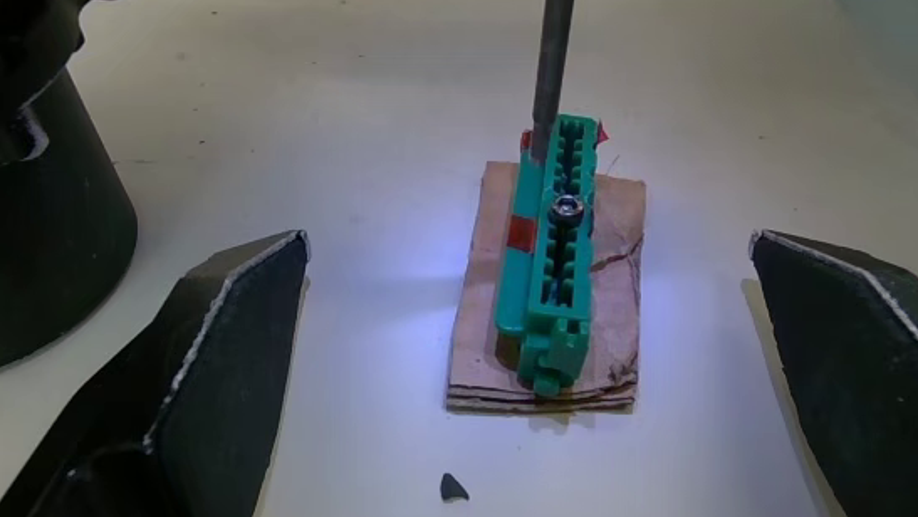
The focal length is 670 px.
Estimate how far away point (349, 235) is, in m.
0.12
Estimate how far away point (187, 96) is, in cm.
14.7
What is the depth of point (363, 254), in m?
0.12
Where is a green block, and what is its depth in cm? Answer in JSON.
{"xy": [544, 284], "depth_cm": 9.0}
